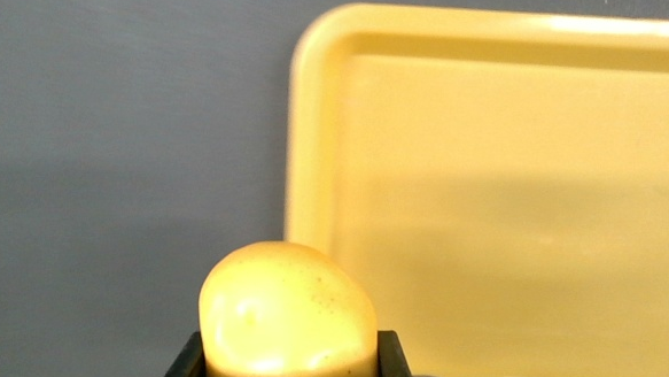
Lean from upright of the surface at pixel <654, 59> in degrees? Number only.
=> 33
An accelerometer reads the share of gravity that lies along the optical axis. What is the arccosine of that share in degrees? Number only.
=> 12
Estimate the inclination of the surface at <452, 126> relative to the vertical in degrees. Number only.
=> 89
